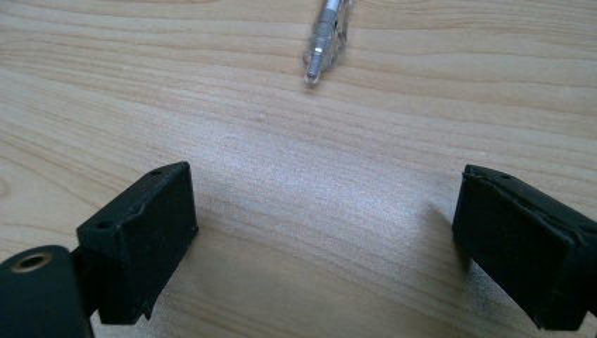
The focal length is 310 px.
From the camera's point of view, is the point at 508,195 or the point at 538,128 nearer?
the point at 508,195

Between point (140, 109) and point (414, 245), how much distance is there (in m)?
0.113

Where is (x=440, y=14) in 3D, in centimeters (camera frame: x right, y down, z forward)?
(6.8, -7.4, 14.5)

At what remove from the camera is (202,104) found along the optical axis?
0.121m

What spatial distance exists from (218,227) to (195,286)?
1.9 centimetres

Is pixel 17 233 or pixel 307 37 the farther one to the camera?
pixel 307 37

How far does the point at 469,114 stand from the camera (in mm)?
119

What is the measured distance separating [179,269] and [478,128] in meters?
0.117

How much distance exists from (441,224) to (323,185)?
41mm

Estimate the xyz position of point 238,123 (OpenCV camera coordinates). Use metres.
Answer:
(-0.023, -0.017, 0.117)

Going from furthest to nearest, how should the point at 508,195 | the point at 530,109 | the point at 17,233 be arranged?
the point at 530,109 → the point at 17,233 → the point at 508,195

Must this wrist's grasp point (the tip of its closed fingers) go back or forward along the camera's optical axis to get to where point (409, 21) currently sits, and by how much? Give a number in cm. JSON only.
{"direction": "forward", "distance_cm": 3.1}

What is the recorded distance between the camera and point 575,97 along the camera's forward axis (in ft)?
0.405

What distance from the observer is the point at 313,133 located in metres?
0.115

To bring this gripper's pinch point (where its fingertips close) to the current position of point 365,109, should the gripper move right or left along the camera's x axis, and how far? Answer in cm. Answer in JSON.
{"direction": "right", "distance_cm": 1.8}

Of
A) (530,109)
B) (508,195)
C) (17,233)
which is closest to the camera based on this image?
(508,195)

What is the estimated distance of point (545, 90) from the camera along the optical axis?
12.5cm

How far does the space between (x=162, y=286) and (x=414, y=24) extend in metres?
0.147

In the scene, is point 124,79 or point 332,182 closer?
point 332,182

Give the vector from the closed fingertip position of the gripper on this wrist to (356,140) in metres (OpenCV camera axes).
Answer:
(0.013, -0.017, 0.001)

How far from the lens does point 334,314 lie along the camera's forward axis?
3.46 inches

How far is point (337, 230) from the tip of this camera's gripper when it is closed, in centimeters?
1.9

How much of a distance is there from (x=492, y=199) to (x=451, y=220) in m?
0.029

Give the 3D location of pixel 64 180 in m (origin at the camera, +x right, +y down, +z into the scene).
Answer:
(-0.082, 0.004, 0.106)

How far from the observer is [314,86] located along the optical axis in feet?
0.411

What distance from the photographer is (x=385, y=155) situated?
111 mm

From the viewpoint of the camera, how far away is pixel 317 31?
126 mm
